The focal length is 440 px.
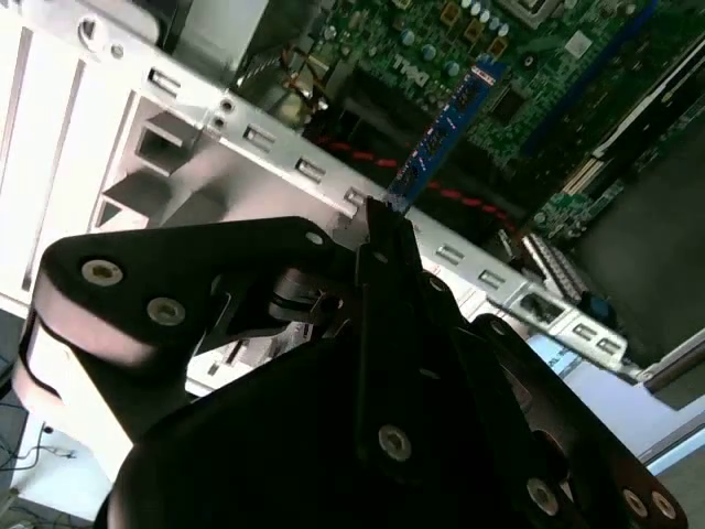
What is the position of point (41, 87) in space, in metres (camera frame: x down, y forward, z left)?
(-0.130, 0.323, 0.232)

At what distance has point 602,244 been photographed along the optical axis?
12.63 inches

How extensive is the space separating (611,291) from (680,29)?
0.514 ft

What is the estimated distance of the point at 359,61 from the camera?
289 millimetres

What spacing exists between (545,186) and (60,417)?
25.8 cm

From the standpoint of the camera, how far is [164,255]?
0.086 m

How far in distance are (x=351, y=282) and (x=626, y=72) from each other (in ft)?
0.767

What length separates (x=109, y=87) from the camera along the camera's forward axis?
0.320m

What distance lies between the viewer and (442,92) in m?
0.296

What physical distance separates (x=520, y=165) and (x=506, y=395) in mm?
252

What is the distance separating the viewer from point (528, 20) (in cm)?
26.7

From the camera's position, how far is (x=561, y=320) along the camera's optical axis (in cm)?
19.5

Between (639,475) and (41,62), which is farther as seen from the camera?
(41,62)

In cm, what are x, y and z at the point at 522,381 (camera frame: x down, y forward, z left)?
(3.1, 11.0, -4.3)

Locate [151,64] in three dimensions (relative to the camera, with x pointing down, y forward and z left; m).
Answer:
(-0.068, 0.151, 0.070)

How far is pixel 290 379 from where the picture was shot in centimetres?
7.7

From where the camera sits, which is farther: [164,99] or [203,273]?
[164,99]

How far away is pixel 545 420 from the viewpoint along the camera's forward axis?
103 millimetres

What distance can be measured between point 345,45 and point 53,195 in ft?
0.910

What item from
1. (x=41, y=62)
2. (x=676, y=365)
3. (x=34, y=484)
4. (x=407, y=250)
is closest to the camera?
(x=407, y=250)

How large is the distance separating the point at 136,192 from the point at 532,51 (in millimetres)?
299

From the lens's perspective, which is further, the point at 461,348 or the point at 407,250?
the point at 407,250

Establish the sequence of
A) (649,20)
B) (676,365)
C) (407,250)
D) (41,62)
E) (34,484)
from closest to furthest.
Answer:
(407,250) < (676,365) < (649,20) < (41,62) < (34,484)
